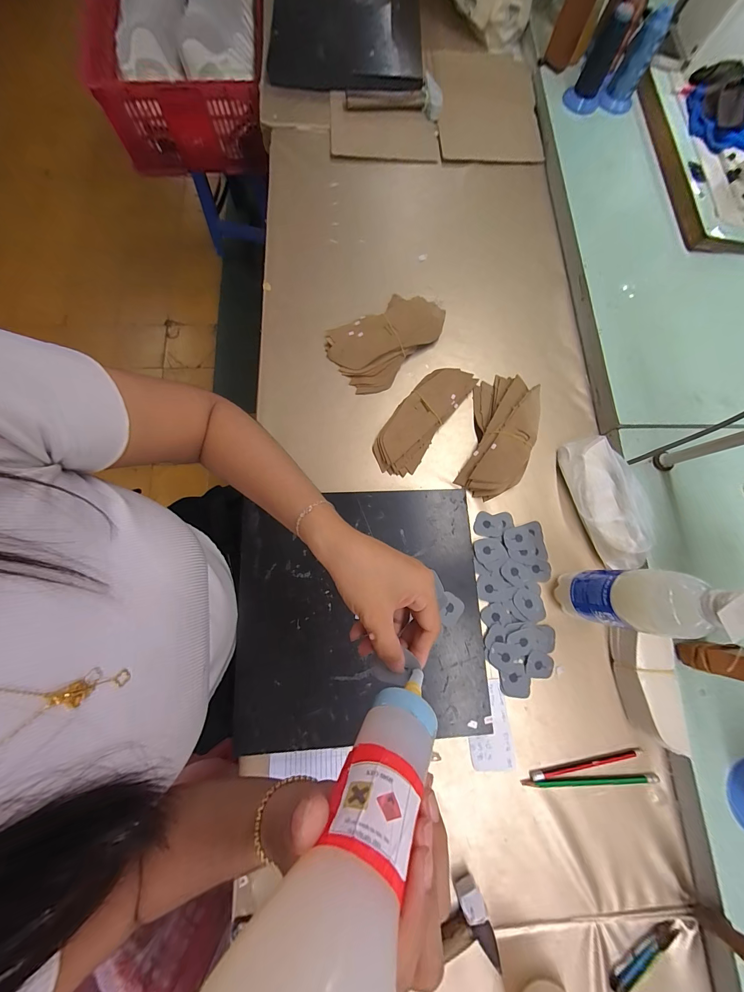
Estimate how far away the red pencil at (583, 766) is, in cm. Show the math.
Edge pixels: (529, 777), (639, 752)
Physical span across the line of sight ≈ 13.8 cm
Apparent span = sqrt((639 - 529)^2 + (777 - 752)^2) = 113 px
Focal length ≈ 330 px
Distance from the camera = focal length * physical span / apparent span = 330 * 13.8 / 113 = 40.3 cm
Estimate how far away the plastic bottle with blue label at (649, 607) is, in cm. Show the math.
Edge pixels: (557, 579), (743, 621)
Physical span across the line of sight ≈ 20.6 cm
Apparent span = sqrt((743 - 557)^2 + (621 - 579)^2) = 191 px
Distance from the camera = focal length * physical span / apparent span = 330 * 20.6 / 191 = 35.6 cm
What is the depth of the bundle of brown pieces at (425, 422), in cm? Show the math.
Edge pixels: (456, 369), (382, 472)
Physical span across the line of sight ≈ 19.0 cm
Apparent span = sqrt((456 - 382)^2 + (472 - 369)^2) = 127 px
Distance from the camera = focal length * physical span / apparent span = 330 * 19.0 / 127 = 49.4 cm
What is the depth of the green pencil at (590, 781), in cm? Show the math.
Edge pixels: (522, 783), (658, 778)
Physical span across the line of sight ≈ 16.6 cm
Apparent span = sqrt((658 - 522)^2 + (783 - 778)^2) = 136 px
Distance from the camera = focal length * physical span / apparent span = 330 * 16.6 / 136 = 40.3 cm
